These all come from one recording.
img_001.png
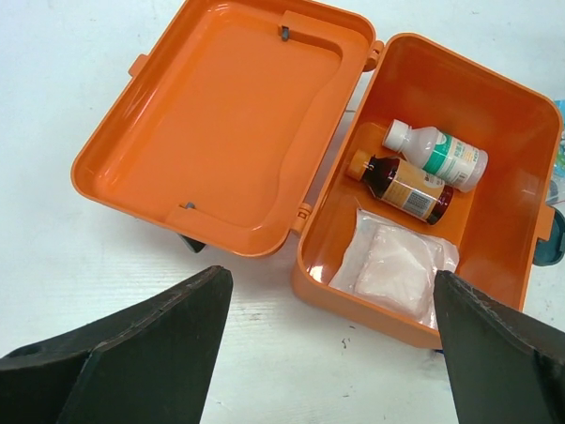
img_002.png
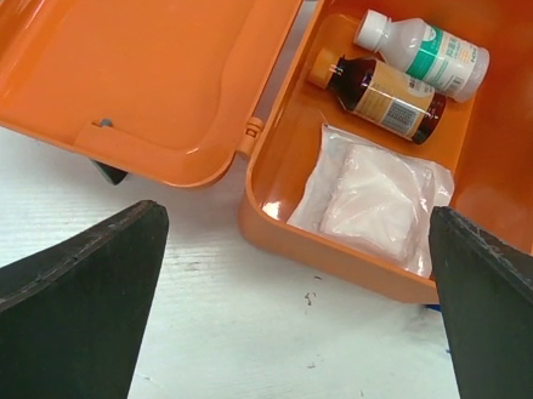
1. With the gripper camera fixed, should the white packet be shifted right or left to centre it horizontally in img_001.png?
left
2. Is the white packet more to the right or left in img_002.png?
right
